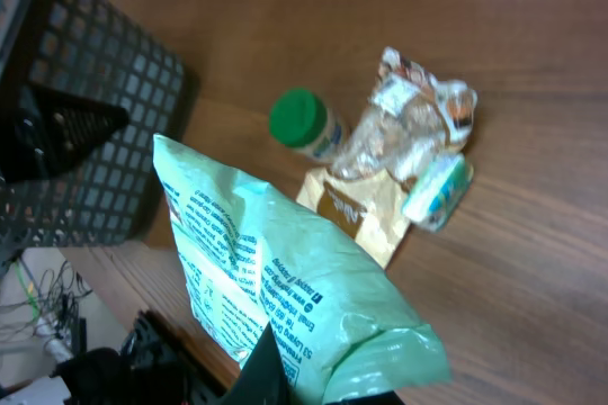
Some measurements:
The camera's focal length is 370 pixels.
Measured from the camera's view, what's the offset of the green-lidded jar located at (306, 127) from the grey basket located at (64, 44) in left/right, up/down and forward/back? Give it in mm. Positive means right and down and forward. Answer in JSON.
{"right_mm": 311, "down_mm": 122, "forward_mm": -71}
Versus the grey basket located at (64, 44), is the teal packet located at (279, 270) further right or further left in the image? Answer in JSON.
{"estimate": "right"}
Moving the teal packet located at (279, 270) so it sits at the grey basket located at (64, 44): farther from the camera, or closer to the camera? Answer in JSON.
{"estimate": "farther"}
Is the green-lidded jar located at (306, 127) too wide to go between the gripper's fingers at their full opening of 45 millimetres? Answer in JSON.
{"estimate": true}
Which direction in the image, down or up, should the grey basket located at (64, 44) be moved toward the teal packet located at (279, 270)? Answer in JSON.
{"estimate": "down"}
